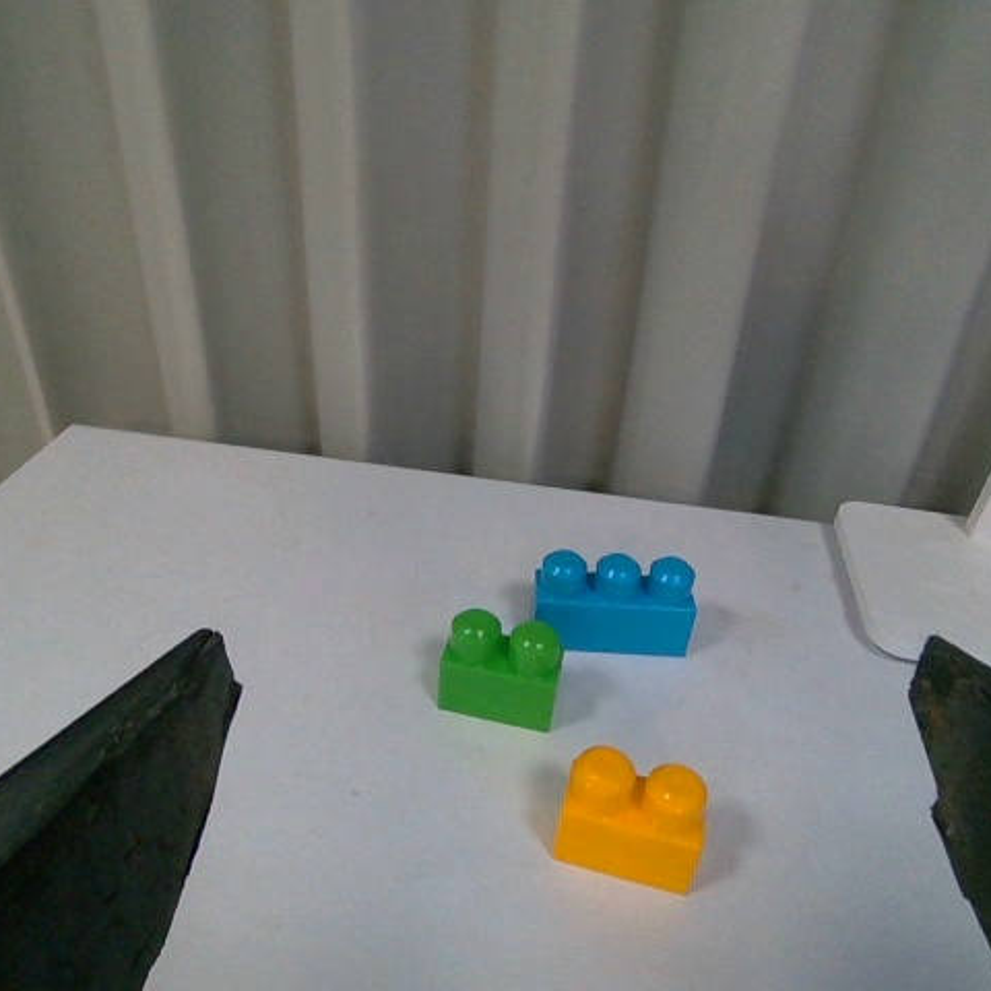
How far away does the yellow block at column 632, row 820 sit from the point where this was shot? 36.1 centimetres
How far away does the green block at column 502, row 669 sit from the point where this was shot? 43.6 centimetres
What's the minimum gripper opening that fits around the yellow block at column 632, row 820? 6.2 centimetres
